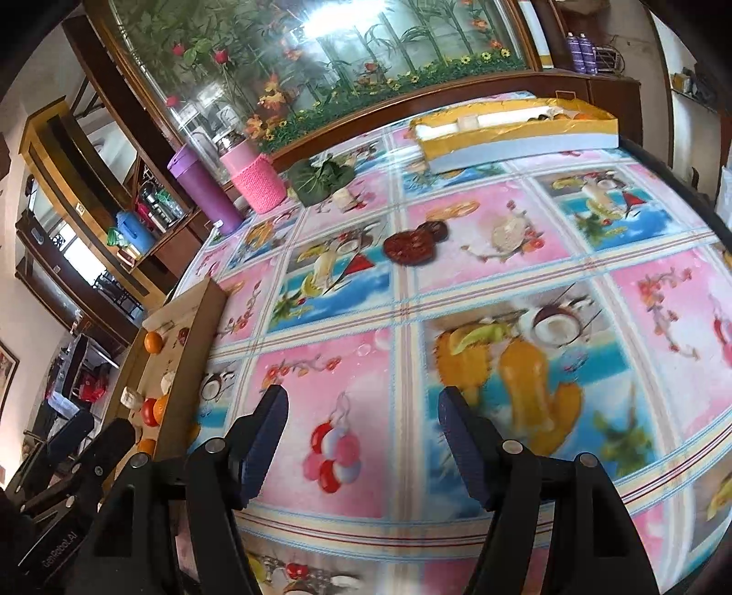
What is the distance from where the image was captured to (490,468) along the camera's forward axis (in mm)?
65

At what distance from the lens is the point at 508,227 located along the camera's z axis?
206mm

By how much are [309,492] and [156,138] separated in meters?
1.952

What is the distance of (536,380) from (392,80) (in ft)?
4.496

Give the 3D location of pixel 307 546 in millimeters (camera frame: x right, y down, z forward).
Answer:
(-31, 131, 118)

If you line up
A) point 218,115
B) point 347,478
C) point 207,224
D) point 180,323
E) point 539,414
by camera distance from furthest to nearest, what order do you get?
point 207,224, point 218,115, point 180,323, point 347,478, point 539,414

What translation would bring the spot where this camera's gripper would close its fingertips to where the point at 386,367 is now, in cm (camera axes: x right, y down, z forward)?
(1.5, -0.4, 4.9)

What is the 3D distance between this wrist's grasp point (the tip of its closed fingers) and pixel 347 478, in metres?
0.058

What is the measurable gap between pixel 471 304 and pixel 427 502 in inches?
4.98

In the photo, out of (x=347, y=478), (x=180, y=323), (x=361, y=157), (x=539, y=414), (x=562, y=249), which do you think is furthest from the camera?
(x=361, y=157)

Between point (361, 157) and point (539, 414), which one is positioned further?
point (361, 157)

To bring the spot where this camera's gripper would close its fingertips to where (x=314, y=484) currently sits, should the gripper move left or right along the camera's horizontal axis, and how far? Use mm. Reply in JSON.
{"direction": "left", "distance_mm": 29}

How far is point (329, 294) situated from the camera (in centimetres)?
25.0

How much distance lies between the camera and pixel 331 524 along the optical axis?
0.407ft

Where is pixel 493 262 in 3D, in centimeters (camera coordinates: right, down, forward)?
(9.8, -4.0, 19.2)

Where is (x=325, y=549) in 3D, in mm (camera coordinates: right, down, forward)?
(-20, 129, 114)

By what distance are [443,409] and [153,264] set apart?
2.405 meters

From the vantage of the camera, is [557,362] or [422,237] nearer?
[557,362]

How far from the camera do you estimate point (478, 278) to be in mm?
189

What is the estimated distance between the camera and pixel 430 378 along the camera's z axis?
16.0 cm

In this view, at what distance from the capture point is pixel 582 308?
0.450 ft

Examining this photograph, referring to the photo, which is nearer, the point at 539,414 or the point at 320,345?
the point at 539,414

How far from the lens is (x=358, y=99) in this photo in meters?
1.025

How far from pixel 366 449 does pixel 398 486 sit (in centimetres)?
3.0

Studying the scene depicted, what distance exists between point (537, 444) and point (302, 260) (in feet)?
0.925

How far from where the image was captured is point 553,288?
15.5 cm

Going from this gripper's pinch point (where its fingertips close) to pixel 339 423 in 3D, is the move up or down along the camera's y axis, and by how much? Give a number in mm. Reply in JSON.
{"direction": "down", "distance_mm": 30}
